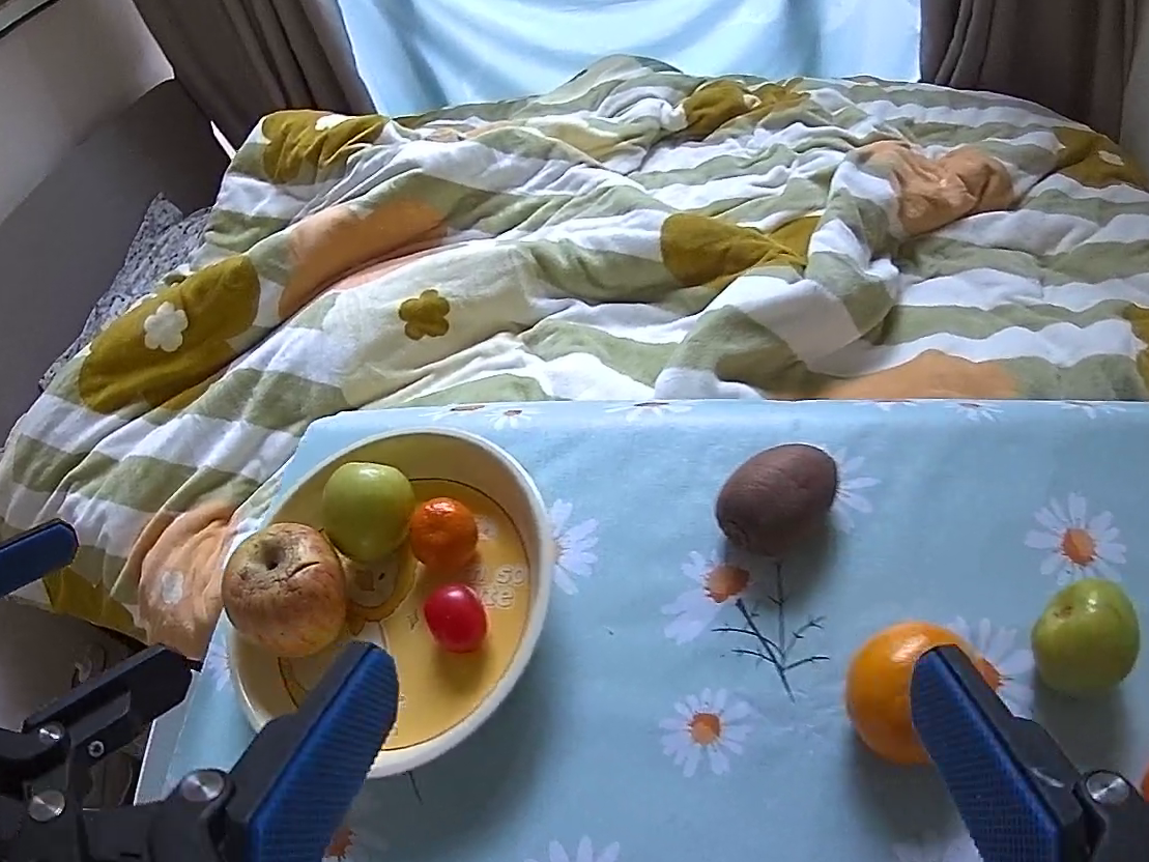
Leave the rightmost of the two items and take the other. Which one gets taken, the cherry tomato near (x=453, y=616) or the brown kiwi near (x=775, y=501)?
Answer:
the cherry tomato
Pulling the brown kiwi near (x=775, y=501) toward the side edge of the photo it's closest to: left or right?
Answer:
right
